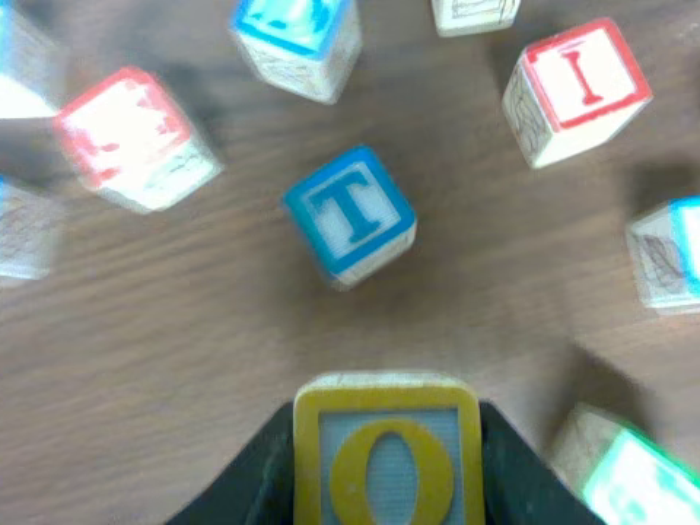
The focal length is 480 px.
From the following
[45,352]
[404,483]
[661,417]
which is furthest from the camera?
[45,352]

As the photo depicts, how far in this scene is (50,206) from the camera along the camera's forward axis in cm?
18.1

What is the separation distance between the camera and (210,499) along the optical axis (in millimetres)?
60

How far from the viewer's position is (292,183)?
173 millimetres

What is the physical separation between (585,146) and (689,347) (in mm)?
76

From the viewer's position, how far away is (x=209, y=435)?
16.4cm

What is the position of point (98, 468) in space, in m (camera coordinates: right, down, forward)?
(-0.086, 0.071, 0.167)

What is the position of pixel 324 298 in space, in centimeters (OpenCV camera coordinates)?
(-0.9, 1.2, 16.6)

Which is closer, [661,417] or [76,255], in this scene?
[661,417]

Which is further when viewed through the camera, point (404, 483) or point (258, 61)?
point (258, 61)

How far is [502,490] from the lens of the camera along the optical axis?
6.4 cm

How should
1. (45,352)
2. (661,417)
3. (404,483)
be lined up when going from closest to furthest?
1. (404,483)
2. (661,417)
3. (45,352)

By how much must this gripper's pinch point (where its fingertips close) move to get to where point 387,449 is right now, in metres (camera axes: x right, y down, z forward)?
(0.001, -0.003, -0.017)

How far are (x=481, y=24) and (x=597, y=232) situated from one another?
0.087 m

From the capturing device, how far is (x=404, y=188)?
0.551ft

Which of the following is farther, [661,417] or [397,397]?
[661,417]

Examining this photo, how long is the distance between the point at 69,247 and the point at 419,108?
138 mm

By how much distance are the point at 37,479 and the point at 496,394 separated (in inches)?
6.29

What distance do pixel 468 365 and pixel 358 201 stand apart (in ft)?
0.217

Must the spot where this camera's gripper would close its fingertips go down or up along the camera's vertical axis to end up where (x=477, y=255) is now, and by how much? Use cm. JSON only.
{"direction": "up", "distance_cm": 3.6}

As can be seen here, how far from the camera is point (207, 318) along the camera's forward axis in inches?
6.66

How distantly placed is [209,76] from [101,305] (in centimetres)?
9.4

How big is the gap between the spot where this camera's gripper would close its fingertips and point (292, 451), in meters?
0.021

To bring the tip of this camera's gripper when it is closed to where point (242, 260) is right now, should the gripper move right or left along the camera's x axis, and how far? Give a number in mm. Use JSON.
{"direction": "left", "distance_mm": 43}

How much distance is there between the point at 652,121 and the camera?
0.161 m

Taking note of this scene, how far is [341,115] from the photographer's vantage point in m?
0.174

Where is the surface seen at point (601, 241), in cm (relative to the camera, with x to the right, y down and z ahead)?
(8.7, -0.7, 15.7)
